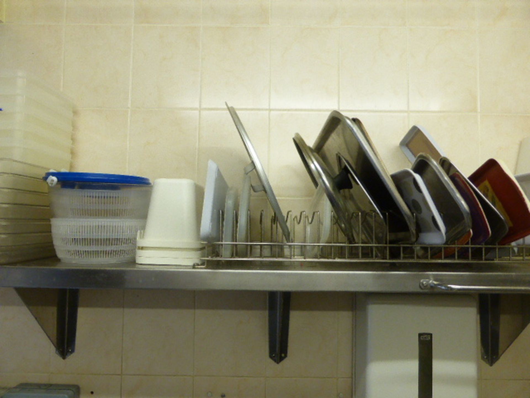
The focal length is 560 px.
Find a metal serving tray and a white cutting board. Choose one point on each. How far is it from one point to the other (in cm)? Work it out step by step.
Metal serving tray: at (365, 171), depth ≈ 133.5 cm
White cutting board: at (213, 204), depth ≈ 128.0 cm
Offset in the image plane ≈ 36.7 cm
Depth offset = 133.5 - 128.0 = 5.5 cm
Total distance = sqrt(offset in the image plane^2 + depth offset^2) = sqrt(36.7^2 + 5.5^2) = 37.1 cm
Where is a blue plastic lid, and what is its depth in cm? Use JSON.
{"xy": [96, 178], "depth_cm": 130.6}
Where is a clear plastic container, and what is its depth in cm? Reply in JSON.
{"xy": [100, 201], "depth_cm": 135.5}
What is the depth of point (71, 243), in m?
1.354
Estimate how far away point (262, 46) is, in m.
1.678
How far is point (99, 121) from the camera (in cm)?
166.7
